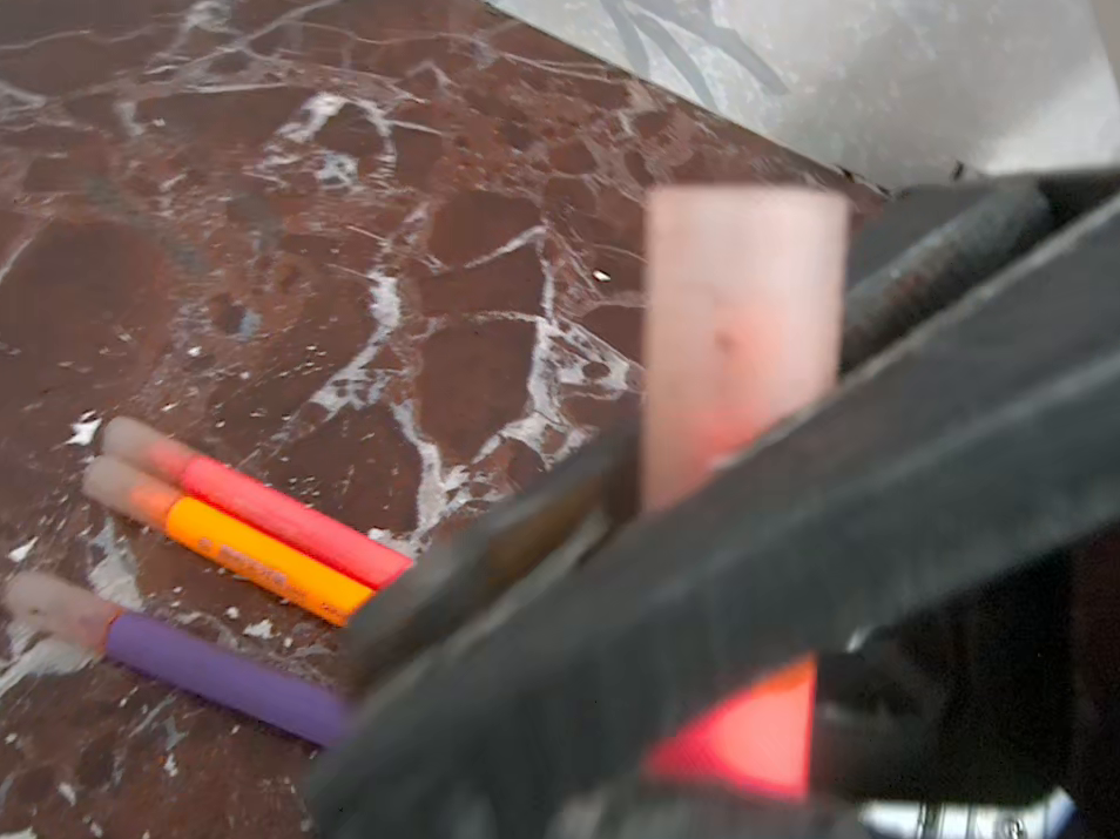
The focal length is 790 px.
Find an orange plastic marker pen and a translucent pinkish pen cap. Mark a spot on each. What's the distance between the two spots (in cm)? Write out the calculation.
Orange plastic marker pen: at (249, 553), depth ≈ 28.8 cm
Translucent pinkish pen cap: at (46, 602), depth ≈ 26.1 cm
Offset across the image ≈ 5.4 cm
Depth offset = 28.8 - 26.1 = 2.7 cm
Straight-line distance = √(offset across the image² + depth offset²) = √(5.4² + 2.7²) = 6.0 cm
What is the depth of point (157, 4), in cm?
49.3
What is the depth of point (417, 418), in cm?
35.6
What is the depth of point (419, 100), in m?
0.499
